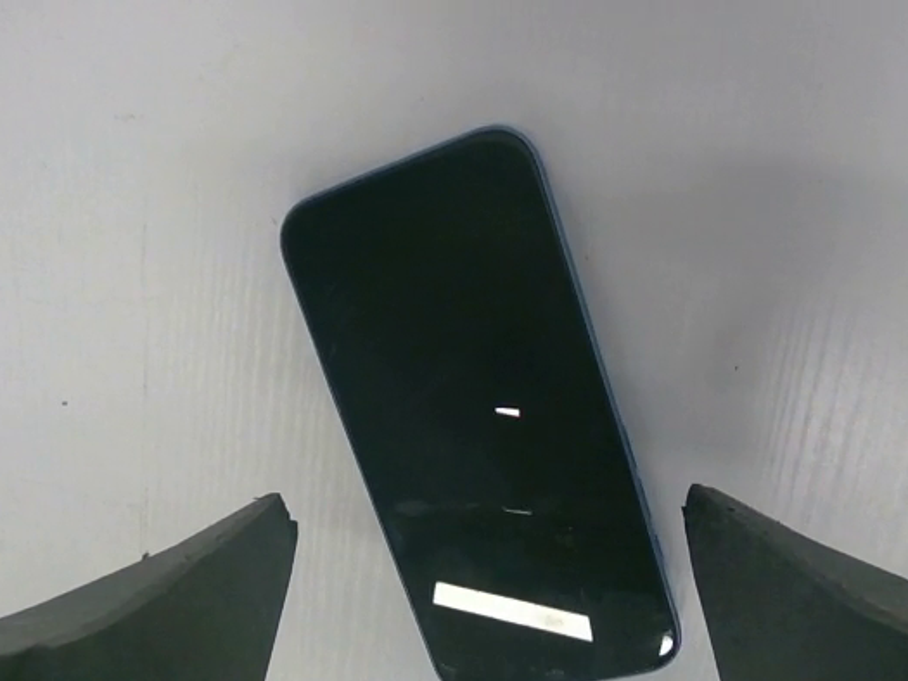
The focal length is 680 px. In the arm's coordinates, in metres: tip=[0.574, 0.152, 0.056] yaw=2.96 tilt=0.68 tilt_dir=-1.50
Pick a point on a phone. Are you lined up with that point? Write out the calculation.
Phone: pixel (467, 407)
Going straight down, the gripper lands at: (512, 465)
Gap right in the image ≈ -0.012 m
Gap up in the image ≈ 0.015 m
Image right, in the arm's axes = (cos(yaw), sin(yaw)) = (cos(2.96), sin(2.96)) = (-0.984, 0.181)
Image up, in the arm's axes = (-sin(yaw), cos(yaw)) = (-0.181, -0.984)
Move = gap right * image right + gap up * image up = -0.012 * (-0.984, 0.181) + 0.015 * (-0.181, -0.984) = (0.009, -0.017) m
Target = tip + move = (0.574, 0.152) + (0.009, -0.017) = (0.583, 0.135) m
Distance to move = sqrt(0.009^2 + (-0.017)^2) = 0.019 m
Lined up (within 0.02 m)? 0.019 < 0.02, so yes
